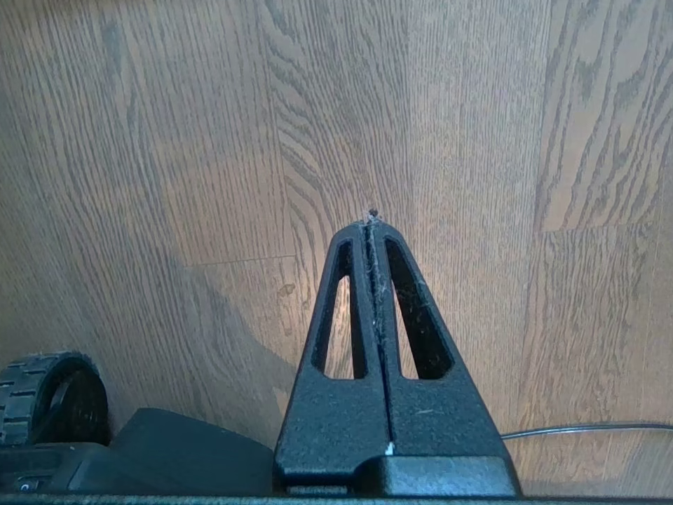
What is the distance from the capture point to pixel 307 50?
0.402 meters

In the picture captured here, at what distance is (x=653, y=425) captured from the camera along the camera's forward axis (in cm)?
57.3

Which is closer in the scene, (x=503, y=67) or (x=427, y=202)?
(x=503, y=67)

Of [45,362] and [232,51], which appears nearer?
[232,51]

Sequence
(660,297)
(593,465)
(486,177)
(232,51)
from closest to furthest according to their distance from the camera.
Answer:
(232,51)
(486,177)
(660,297)
(593,465)

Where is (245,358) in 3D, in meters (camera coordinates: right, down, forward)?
(-0.109, 0.126, 0.529)

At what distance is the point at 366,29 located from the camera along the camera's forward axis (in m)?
0.396

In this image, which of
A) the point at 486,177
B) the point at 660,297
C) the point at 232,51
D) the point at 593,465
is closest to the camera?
the point at 232,51

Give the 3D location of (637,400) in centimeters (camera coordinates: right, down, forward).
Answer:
(37.1, 18.3, 55.6)

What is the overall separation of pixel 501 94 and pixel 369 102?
0.122 m

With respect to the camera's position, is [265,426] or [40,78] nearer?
[40,78]

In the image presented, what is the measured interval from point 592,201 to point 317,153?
0.282m

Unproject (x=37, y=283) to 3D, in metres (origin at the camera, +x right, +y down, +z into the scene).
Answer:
(-0.333, 0.035, 0.490)

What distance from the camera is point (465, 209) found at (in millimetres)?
458

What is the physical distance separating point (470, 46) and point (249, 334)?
372 millimetres

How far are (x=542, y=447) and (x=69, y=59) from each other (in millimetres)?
687

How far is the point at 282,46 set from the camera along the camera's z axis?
40.1 cm

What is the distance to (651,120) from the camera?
16.89 inches

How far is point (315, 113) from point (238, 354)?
28.8 cm

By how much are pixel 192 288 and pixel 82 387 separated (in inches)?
6.35

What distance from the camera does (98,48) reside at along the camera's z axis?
1.311ft

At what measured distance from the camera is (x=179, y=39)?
0.398m

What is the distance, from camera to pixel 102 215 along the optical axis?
461 mm
